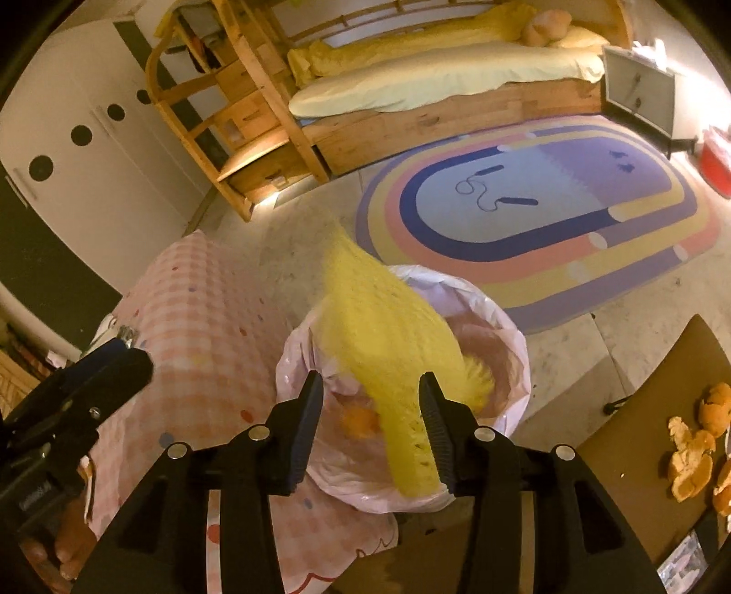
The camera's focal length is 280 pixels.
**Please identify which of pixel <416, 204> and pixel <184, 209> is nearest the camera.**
Pixel <416, 204>.

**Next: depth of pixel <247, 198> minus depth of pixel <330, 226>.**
13.9 inches.

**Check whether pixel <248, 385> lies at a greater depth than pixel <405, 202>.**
No.

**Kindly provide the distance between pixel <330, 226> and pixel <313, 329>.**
26.8 inches.

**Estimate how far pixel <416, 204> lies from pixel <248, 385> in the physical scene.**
29.5 inches.

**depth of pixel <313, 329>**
13.6 inches.

